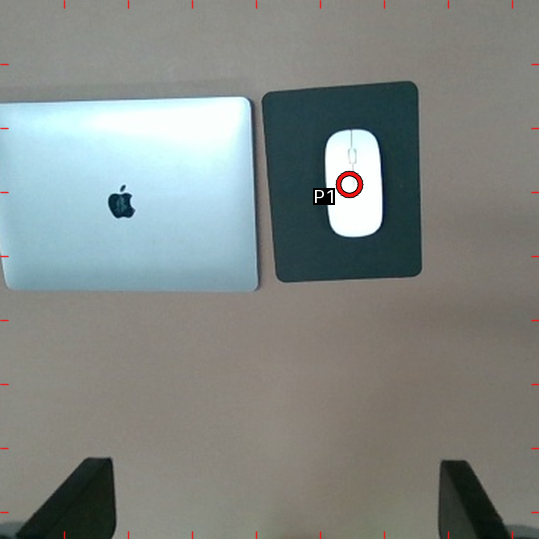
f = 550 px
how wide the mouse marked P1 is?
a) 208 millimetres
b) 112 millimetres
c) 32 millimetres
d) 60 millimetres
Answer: d
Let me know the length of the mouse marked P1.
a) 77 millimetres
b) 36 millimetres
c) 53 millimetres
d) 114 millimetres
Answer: d
